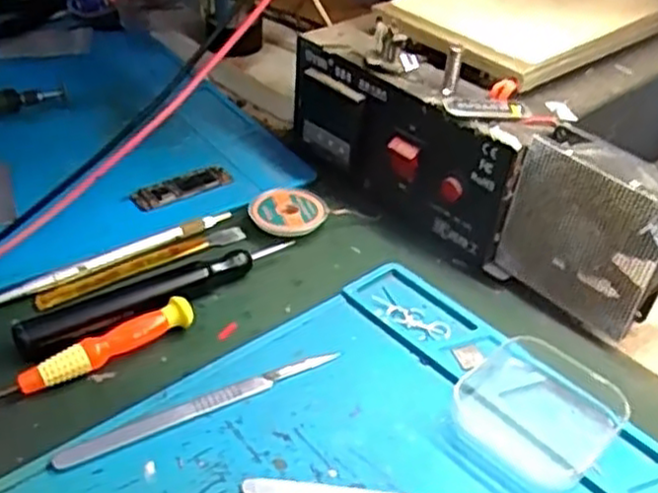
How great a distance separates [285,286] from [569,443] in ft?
0.535

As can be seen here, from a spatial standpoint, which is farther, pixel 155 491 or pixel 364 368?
pixel 364 368

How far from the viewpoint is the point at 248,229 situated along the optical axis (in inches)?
17.07

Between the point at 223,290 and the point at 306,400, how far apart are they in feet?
0.287

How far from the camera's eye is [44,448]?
30.4 centimetres

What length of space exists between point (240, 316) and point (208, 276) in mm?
29

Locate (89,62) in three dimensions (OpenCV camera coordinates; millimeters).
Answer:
(-185, -142, 573)

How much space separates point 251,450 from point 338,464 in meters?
0.038

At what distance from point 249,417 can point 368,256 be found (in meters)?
0.132

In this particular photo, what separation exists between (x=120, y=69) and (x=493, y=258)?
0.335 metres

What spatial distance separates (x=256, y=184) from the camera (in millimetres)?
478

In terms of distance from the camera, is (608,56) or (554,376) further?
(608,56)

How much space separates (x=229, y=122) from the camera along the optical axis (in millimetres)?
537

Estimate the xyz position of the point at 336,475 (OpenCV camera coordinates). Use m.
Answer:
(0.003, 0.095, 0.304)

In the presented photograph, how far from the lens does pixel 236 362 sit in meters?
0.349

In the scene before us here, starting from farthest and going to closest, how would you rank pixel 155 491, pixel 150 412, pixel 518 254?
pixel 518 254, pixel 150 412, pixel 155 491

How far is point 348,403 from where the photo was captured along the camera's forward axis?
335mm

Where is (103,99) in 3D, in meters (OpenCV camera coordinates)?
(-0.161, -0.105, 0.530)

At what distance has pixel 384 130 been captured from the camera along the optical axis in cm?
41.5

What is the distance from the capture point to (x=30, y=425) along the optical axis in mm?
314

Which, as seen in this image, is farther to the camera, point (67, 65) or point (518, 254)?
point (67, 65)

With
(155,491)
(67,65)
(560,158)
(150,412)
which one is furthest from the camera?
(67,65)

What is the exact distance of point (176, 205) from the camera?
1.459 ft
